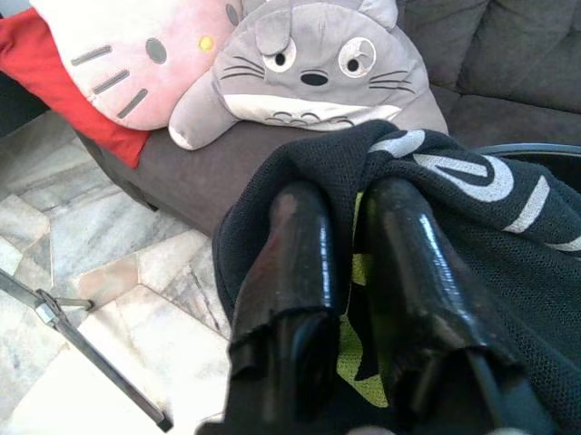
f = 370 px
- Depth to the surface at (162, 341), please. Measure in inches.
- 35.0 in
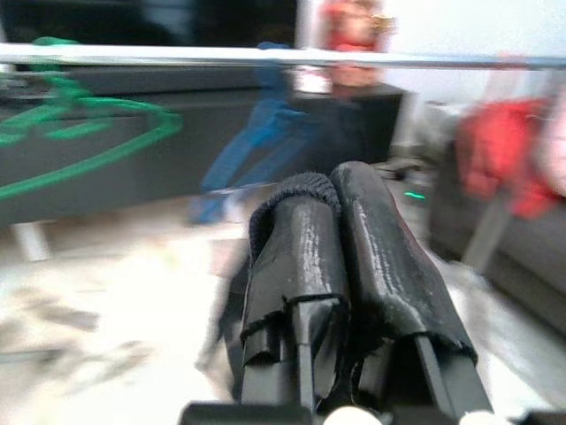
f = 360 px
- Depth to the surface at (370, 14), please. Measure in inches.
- 55.0 in
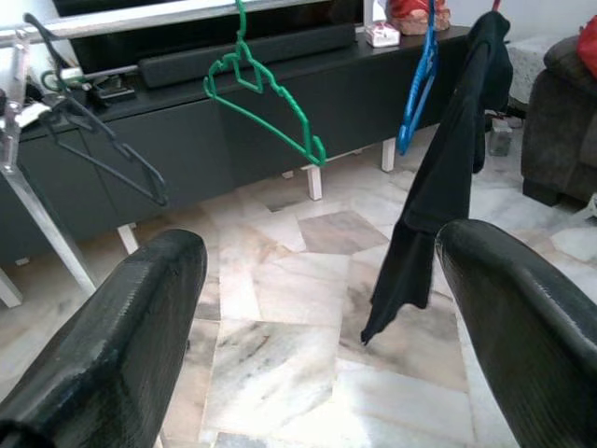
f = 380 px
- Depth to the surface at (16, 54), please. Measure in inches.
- 16.6 in
